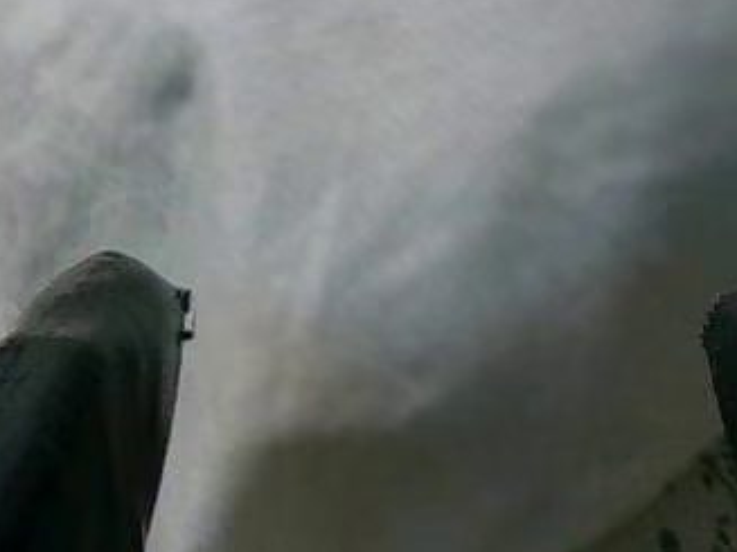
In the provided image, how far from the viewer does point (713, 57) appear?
133mm

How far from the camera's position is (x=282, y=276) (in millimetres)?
125

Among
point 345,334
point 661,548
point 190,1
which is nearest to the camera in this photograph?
point 345,334

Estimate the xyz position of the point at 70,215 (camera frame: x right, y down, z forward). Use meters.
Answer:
(-0.054, -0.011, 0.168)

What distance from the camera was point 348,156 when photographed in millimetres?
127

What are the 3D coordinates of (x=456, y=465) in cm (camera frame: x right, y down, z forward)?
(1.2, 2.6, 12.8)

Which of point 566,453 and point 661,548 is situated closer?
point 566,453

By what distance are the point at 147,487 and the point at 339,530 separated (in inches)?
1.84

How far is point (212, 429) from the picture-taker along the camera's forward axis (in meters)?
0.125

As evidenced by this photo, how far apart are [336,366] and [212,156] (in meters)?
0.039

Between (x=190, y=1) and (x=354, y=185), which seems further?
(x=190, y=1)

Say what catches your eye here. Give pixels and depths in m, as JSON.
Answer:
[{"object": "pillow", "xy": [445, 73], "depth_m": 0.130}]

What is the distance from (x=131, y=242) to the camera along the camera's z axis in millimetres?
154

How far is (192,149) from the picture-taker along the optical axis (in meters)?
0.140

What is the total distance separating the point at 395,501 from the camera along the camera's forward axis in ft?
0.424

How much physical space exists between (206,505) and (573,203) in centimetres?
6.3

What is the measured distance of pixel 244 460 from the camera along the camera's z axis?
0.121m

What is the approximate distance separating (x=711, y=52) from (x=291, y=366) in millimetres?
75
